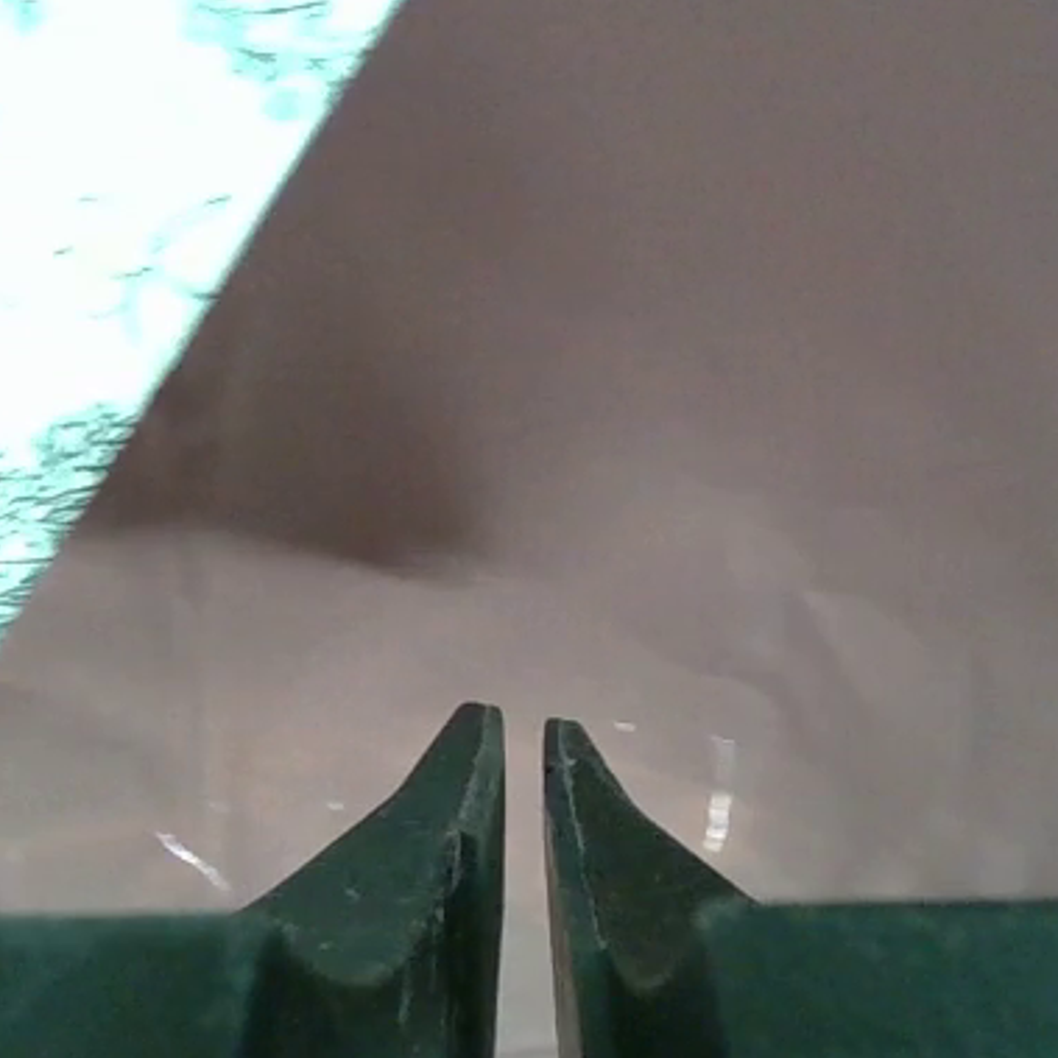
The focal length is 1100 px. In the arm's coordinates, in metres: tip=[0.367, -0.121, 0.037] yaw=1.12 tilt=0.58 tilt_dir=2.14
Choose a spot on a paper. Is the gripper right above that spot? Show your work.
Paper: at (886, 344)
Going straight down, the gripper lands at: (467, 654)
Gap right in the picture ≈ 0.068 m
Gap up in the picture ≈ 0.045 m
Picture right, in the arm's axes = (cos(yaw), sin(yaw)) = (cos(1.12), sin(1.12)) = (0.436, 0.900)
Picture up, in the arm's axes = (-sin(yaw), cos(yaw)) = (-0.900, 0.436)
Move = gap right × picture right + gap up × picture up = 0.068 × (0.436, 0.900) + 0.045 × (-0.900, 0.436) = (-0.011, 0.081) m
Target = tip + move = (0.367, -0.121) + (-0.011, 0.081) = (0.356, -0.040) m
Distance to move = √((-0.011)² + 0.081²) = 0.082 m
Lined up (within 0.02 m)? 0.082 ≥ 0.02, so no
